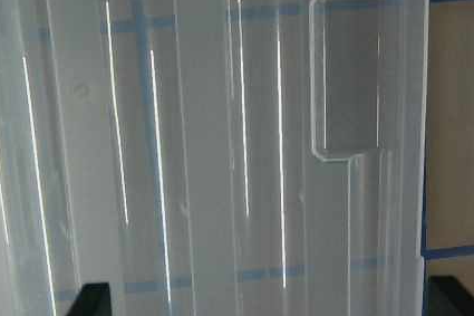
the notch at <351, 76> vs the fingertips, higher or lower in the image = higher
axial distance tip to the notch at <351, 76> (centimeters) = 29.6
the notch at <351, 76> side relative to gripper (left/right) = right
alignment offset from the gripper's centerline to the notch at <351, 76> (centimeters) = 9.3 to the right / 5.3 up
